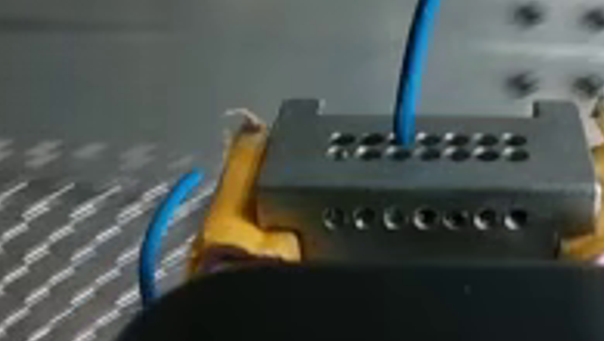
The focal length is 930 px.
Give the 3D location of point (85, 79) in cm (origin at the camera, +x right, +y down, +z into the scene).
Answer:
(-9.3, -4.0, 41.9)

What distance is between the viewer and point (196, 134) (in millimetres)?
423

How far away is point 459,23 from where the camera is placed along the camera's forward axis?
39.8 cm

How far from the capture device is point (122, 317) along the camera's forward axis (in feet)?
1.479

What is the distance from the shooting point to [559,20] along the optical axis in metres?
0.394

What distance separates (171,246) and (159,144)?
4.8 centimetres

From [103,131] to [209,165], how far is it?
47 millimetres

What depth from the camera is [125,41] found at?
0.413 m

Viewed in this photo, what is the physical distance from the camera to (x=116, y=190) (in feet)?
1.420

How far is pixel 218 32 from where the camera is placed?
1.339 feet

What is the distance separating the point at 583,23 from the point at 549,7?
1.7cm

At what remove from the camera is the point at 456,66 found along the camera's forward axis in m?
0.404

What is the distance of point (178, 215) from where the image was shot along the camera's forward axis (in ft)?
1.421

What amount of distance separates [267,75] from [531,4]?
11.9 cm

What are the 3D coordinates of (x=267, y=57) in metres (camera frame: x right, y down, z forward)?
(-0.015, -0.049, 0.410)

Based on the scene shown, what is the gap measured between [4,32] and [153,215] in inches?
3.94

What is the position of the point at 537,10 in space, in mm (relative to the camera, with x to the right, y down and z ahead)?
(102, -69, 394)
